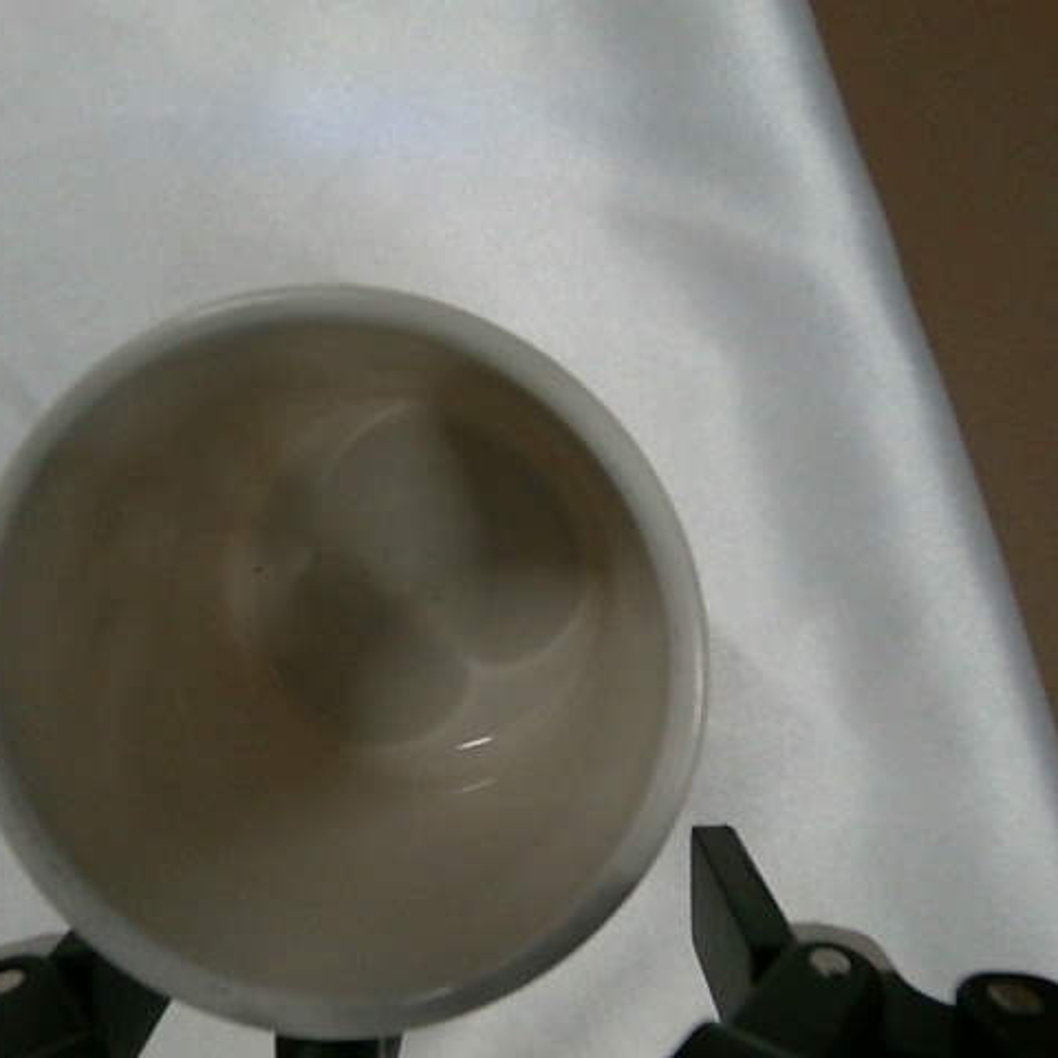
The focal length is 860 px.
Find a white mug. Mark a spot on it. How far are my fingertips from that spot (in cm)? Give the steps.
Where the fingertips would meet: at (447, 843), depth ≈ 16.4 cm
White mug: at (333, 660), depth ≈ 18.0 cm
Forward = object depth - fingertip depth = 18.0 - 16.4 = 1.6 cm
Right of the fingertips ≈ -2.5 cm
Down from the fingertips ≈ -3.3 cm
Straight-line distance = √(forward² + right² + down²) = √(1.6² + (-2.5)² + (-3.3)²) = 4.4 cm
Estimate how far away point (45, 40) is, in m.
0.188
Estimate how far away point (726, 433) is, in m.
0.188
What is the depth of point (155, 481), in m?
0.131
